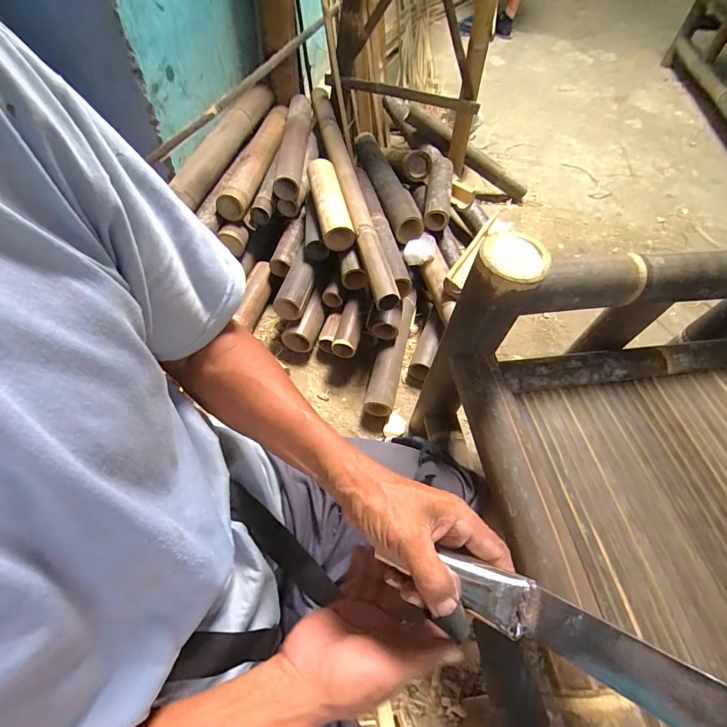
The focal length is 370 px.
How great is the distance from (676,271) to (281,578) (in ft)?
1.914

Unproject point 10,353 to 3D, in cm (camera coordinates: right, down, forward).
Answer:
(-14.7, -0.4, 15.4)

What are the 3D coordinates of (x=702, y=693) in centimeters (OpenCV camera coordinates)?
(18.2, 17.7, 19.8)

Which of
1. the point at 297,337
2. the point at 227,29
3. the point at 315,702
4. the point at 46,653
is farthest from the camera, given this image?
the point at 227,29

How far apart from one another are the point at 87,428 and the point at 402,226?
842 millimetres

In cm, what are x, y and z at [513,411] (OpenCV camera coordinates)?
(18.9, 6.1, 46.6)

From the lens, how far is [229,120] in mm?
974

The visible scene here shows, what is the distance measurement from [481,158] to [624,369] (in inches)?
41.09

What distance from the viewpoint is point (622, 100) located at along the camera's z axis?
178.3 cm

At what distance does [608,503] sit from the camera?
0.428m

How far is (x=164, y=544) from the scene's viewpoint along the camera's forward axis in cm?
22.8

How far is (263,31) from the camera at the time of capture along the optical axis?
3.459 feet

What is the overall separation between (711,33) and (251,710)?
2714mm

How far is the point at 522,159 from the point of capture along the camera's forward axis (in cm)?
148.2

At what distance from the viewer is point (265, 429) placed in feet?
1.104

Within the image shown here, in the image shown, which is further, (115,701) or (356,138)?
(356,138)

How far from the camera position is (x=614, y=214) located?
4.218 feet

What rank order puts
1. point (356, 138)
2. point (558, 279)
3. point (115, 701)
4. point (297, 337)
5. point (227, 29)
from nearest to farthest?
point (115, 701)
point (558, 279)
point (297, 337)
point (227, 29)
point (356, 138)

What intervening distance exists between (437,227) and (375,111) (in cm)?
58.1

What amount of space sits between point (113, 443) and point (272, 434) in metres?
0.147

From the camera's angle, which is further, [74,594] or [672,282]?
[672,282]

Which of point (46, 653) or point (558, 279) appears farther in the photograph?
point (558, 279)

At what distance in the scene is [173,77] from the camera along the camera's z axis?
2.495 feet
